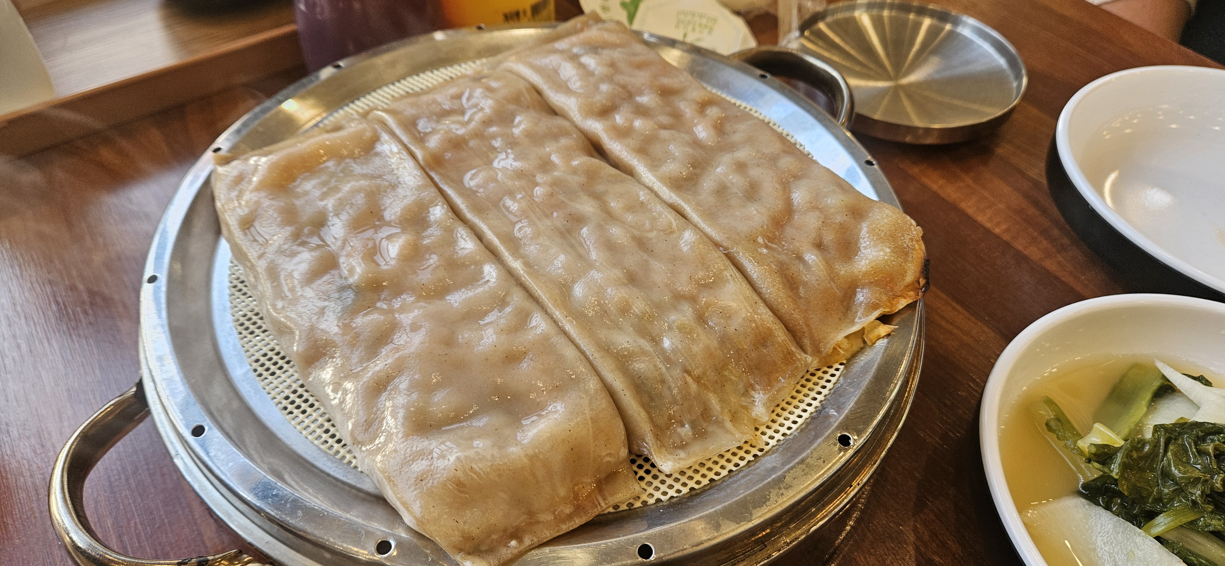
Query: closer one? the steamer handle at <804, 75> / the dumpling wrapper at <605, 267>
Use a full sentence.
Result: Comparing how far the steamer handle at <804, 75> and the dumpling wrapper at <605, 267> are from the camera, the nearer is the dumpling wrapper.
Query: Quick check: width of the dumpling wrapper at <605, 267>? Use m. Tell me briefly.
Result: The dumpling wrapper at <605, 267> is approximately 0.068 m in width.
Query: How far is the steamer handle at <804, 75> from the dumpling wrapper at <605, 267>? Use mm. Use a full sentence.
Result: The real-world distance between the steamer handle at <804, 75> and the dumpling wrapper at <605, 267> is approximately 228 mm.
